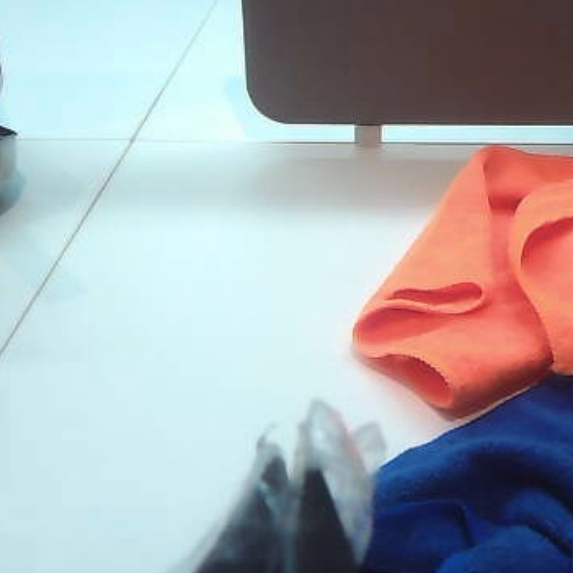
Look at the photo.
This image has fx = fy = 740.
* **sideways alignment to the orange cloth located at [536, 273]:** 10.2 centimeters right.
* **forward distance from the fingertips along the gripper's pointing direction to the orange cloth:** 27.3 centimeters.
